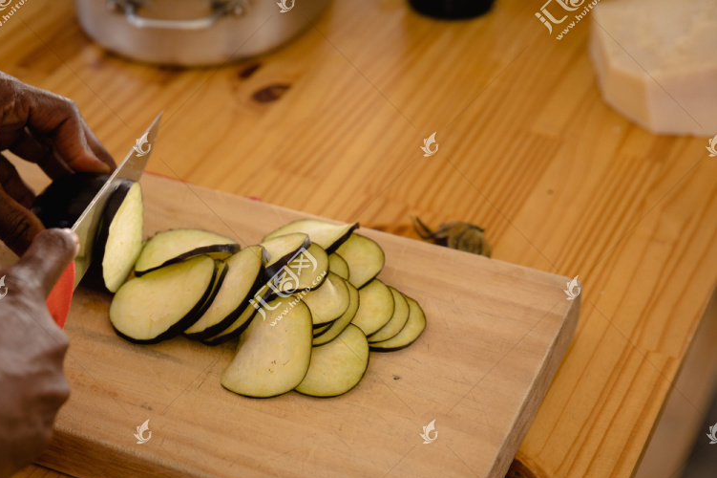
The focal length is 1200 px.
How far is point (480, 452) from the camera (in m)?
0.77
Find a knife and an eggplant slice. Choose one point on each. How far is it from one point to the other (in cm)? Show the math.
Knife: pixel (94, 221), depth: about 83.7 cm
Eggplant slice: pixel (122, 234), depth: about 85.9 cm
Offset in the image plane: about 1.9 cm
Depth offset = 85.9 - 83.7 = 2.2 cm
Total distance = sqrt(offset in the image plane^2 + depth offset^2) = sqrt(1.9^2 + 2.2^2) = 2.9 cm
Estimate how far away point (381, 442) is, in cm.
77.3
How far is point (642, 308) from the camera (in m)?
0.91
